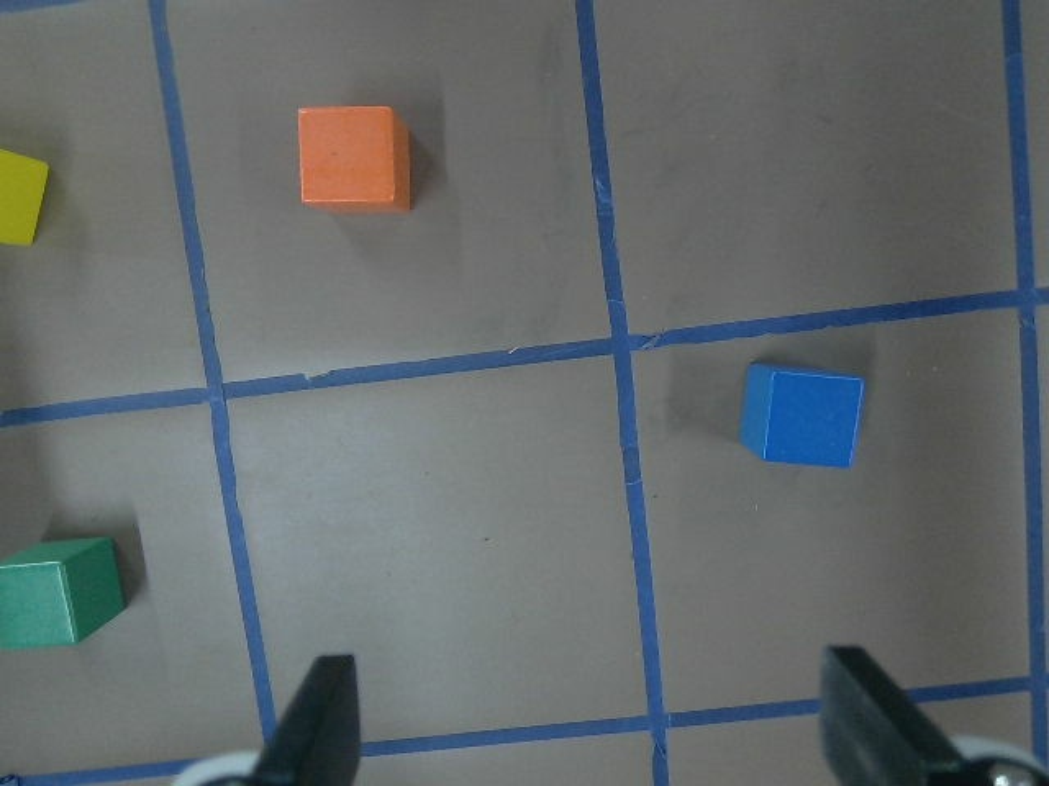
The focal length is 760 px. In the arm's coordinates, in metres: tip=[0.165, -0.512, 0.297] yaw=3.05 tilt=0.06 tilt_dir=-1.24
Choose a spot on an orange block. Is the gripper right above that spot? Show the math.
Orange block: pixel (354, 162)
Where the gripper would land: (562, 461)
Error right in the picture ≈ -0.105 m
Error up in the picture ≈ 0.166 m
Picture right, in the arm's axes = (cos(yaw), sin(yaw)) = (cos(3.05), sin(3.05)) = (-0.996, 0.091)
Picture up, in the arm's axes = (-sin(yaw), cos(yaw)) = (-0.091, -0.996)
Move = error right · picture right + error up · picture up = -0.105 · (-0.996, 0.091) + 0.166 · (-0.091, -0.996) = (0.089, -0.175) m
New position = tip + move = (0.165, -0.512) + (0.089, -0.175) = (0.254, -0.687) m
Length of the move = √(0.089² + (-0.175)²) = 0.196 m
Lined up (within 0.02 m)? 0.196 ≥ 0.02, so no
